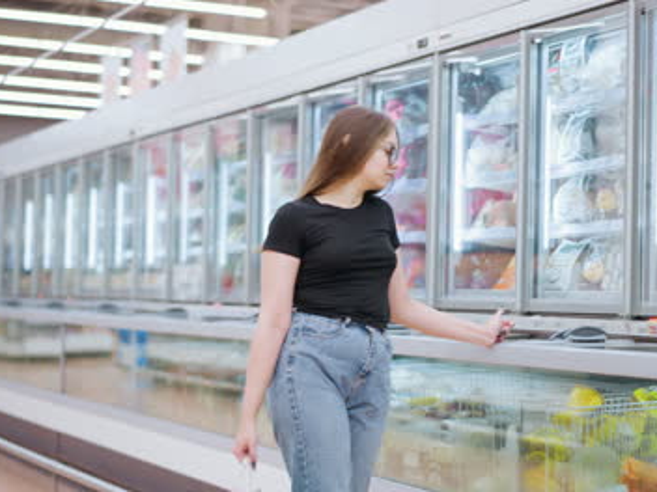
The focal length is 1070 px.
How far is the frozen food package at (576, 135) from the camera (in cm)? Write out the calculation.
Opposite edges: (573, 113), (573, 162)
True size ≈ 16.8 cm
Size in pixels = 162 − 113 = 49 px
Depth = focal length × true size ÷ size in pixels = 1070 × 16.8 ÷ 49 = 366.9 cm
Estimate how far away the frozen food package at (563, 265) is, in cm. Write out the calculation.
Opposite edges: (573, 240), (553, 290)
True size ≈ 18.5 cm
Size in pixels = √((573 − 553)² + (290 − 240)²) = 54 px
Depth = focal length × true size ÷ size in pixels = 1070 × 18.5 ÷ 54 = 366.6 cm
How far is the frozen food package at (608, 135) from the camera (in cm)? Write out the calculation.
Opposite edges: (612, 109), (612, 155)
True size ≈ 15.3 cm
Size in pixels = 155 − 109 = 46 px
Depth = focal length × true size ÷ size in pixels = 1070 × 15.3 ÷ 46 = 355.9 cm
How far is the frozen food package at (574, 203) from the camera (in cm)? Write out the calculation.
Opposite edges: (572, 177), (572, 223)
True size ≈ 15.9 cm
Size in pixels = 223 − 177 = 46 px
Depth = focal length × true size ÷ size in pixels = 1070 × 15.9 ÷ 46 = 369.8 cm
